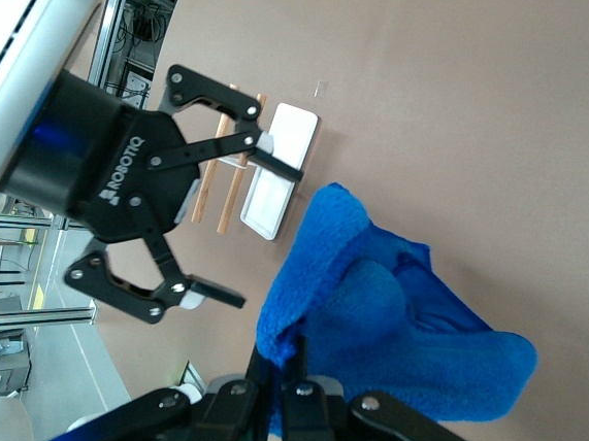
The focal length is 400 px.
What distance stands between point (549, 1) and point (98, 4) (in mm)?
476

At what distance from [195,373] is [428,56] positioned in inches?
30.16

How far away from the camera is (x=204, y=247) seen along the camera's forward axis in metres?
0.89

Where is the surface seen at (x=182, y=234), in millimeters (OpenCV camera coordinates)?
(-269, 33, 969)

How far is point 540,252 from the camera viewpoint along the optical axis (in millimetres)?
422

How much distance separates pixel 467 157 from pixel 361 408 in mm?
448

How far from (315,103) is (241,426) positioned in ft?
2.11

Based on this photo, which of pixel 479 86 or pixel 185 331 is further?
pixel 185 331

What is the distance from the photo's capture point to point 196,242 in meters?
0.92

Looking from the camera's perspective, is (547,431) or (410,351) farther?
(547,431)

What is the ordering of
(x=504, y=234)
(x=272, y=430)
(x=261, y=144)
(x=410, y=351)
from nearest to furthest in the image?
(x=272, y=430) < (x=410, y=351) < (x=261, y=144) < (x=504, y=234)

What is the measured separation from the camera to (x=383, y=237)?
8.85 inches

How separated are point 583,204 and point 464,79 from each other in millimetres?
209

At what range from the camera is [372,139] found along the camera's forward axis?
0.59 metres

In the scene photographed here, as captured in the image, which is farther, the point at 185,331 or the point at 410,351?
the point at 185,331

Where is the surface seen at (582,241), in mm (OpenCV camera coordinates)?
(296, 22, 396)

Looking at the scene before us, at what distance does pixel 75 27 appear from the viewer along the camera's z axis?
192 mm

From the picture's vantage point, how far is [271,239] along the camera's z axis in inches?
28.82

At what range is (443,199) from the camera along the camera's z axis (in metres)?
0.51

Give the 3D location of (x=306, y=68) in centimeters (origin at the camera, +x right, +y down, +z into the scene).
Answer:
(2.2, -27.3, 71.0)

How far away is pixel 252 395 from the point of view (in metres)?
0.12

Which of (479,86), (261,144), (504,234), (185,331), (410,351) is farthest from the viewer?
(185,331)

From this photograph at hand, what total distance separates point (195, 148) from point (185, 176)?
2.0cm
